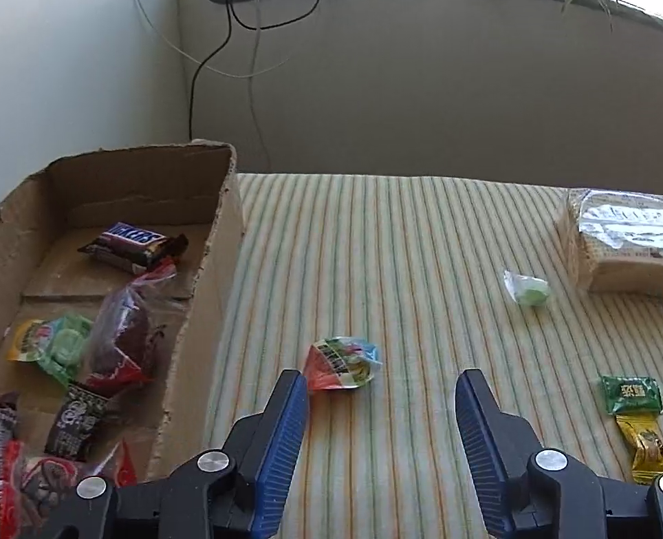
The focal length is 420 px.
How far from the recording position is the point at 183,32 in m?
0.560

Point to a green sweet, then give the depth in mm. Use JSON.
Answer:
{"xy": [628, 393], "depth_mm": 184}

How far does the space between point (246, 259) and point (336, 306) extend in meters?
0.072

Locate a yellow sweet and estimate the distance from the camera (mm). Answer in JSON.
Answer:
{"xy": [650, 445], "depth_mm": 151}

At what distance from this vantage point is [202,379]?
0.181 meters

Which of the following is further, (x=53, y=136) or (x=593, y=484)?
(x=53, y=136)

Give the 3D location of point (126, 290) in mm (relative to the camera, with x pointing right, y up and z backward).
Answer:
(-104, -10, -196)

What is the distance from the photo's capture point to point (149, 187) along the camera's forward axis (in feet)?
0.926

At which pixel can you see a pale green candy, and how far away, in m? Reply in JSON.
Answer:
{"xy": [525, 290], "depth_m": 0.232}

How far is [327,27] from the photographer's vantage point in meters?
0.546

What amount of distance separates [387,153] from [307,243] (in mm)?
430

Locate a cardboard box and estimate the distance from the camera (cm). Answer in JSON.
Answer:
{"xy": [198, 290], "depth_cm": 16.7}

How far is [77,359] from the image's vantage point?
20.2cm

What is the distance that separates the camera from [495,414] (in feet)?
0.291

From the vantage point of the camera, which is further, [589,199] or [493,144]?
[493,144]

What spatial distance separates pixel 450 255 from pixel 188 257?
0.174 m

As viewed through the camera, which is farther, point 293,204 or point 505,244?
point 293,204

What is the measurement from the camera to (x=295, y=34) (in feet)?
1.808

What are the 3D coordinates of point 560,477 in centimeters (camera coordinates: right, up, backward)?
(4.2, -3.9, -6.4)

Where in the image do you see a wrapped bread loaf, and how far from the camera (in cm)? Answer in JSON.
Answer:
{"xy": [628, 238], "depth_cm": 23.4}

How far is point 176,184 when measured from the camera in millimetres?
280

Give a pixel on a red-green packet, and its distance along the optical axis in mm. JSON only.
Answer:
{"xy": [342, 360], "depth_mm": 194}

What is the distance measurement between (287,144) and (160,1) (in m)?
0.307
